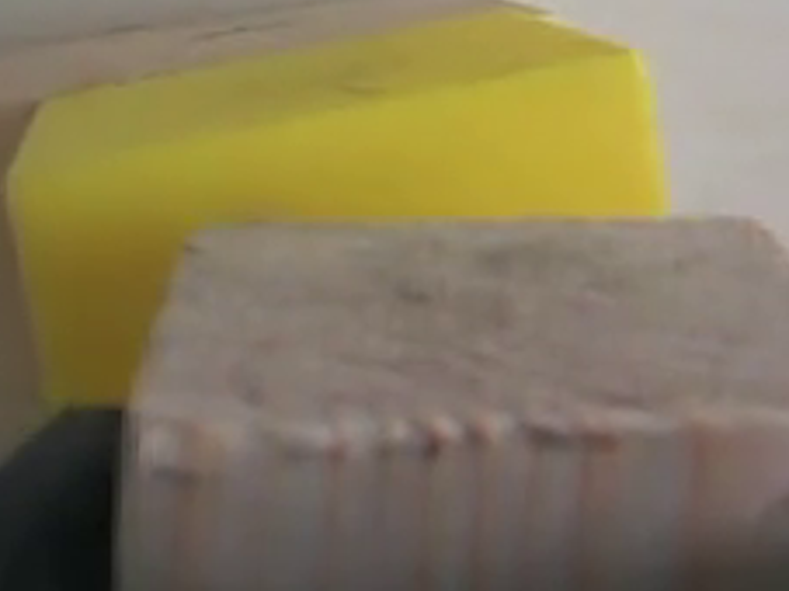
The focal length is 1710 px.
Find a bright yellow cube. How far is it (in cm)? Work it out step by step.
Position in the image: (498, 109)
Opposite edges: (18, 263), (656, 136)
Span in pixels = √((656 − 18)² + (263 − 136)²) = 651 px
Real span ≈ 5.9 cm
Distance from the camera = focal length × real span / span in pixels = 1710 × 5.9 / 651 = 15.5 cm
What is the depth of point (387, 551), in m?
0.094
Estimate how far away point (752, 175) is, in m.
0.318
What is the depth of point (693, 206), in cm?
31.6
